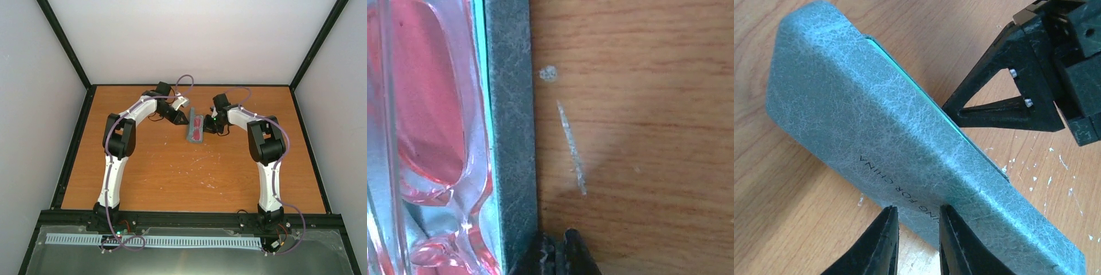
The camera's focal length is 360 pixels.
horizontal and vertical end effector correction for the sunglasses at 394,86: Left: 4.7 centimeters, then up: 3.4 centimeters
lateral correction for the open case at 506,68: Left
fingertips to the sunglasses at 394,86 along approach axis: 2.7 centimeters
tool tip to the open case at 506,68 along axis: 0.5 centimeters
